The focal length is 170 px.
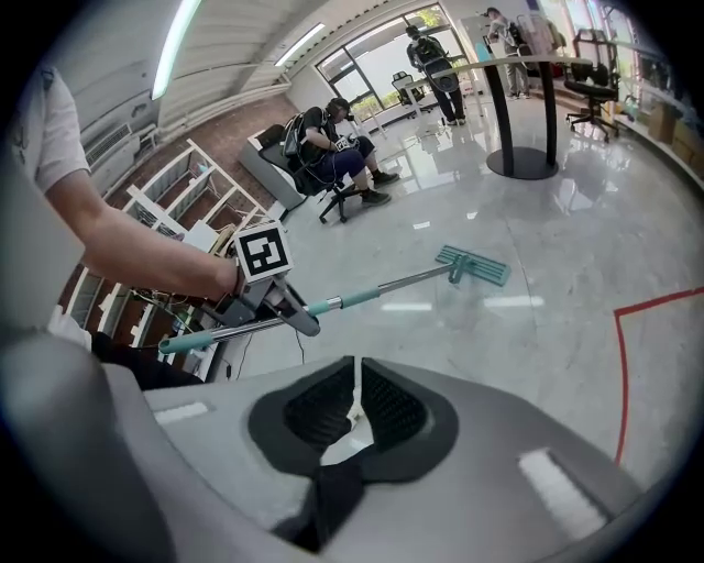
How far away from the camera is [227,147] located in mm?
1845

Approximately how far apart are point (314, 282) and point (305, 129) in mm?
1082

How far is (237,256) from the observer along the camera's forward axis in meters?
0.206

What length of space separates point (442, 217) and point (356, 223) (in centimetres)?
69.6

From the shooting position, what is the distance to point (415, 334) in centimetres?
66.0

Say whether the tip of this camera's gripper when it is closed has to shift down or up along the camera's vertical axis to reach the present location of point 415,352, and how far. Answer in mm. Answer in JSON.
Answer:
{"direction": "down", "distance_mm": 241}

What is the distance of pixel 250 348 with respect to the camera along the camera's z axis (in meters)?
1.252

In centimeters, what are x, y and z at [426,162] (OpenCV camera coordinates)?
(68.9, -114.2, 133.8)

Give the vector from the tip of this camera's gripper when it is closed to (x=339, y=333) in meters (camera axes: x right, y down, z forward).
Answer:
(-0.078, 0.240, 0.773)

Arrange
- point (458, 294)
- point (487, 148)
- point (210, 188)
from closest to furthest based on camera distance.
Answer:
point (458, 294), point (487, 148), point (210, 188)

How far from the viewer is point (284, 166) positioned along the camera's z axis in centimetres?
105.5

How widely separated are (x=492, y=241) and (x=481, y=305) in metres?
0.338

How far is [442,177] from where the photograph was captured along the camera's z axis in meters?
1.088

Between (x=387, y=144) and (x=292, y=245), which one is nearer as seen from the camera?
(x=292, y=245)

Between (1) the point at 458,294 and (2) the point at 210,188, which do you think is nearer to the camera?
(1) the point at 458,294

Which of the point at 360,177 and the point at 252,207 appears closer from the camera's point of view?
the point at 360,177

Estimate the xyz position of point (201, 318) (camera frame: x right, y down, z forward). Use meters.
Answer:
(-1.676, 0.419, 1.418)

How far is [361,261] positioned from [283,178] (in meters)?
2.122

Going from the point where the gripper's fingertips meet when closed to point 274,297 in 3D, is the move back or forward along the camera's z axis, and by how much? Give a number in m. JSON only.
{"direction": "forward", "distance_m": 0.119}

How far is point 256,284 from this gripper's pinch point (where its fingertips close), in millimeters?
160

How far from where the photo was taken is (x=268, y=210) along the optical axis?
249.1 cm

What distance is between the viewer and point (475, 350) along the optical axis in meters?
0.499

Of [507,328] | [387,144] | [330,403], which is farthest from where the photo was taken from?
[387,144]

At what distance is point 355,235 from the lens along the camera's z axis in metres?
1.266

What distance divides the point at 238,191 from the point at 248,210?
337 millimetres

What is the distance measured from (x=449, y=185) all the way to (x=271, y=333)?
1.740m

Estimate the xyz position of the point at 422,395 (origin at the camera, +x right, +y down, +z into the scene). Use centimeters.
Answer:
(3.0, 5.0, 6.1)
